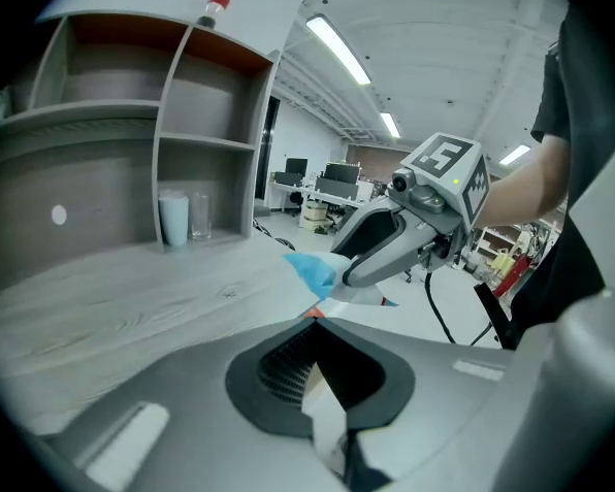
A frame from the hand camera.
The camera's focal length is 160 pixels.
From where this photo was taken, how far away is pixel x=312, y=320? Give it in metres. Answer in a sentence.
In camera coordinates, pixel x=312, y=320 has a depth of 0.10 metres.

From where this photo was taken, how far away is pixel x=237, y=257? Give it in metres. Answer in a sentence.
In camera coordinates, pixel x=237, y=257 has a depth of 0.38 metres.

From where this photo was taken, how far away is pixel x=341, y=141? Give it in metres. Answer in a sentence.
In camera coordinates, pixel x=341, y=141 has a depth of 4.45 metres.

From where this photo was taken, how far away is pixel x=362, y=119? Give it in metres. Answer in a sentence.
In camera coordinates, pixel x=362, y=119 has a depth of 3.20 metres.

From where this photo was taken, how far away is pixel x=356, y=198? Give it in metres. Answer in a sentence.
In camera coordinates, pixel x=356, y=198 has a depth of 2.28 metres.

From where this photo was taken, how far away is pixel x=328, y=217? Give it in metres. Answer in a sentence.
In camera coordinates, pixel x=328, y=217 has a depth of 3.39 metres.

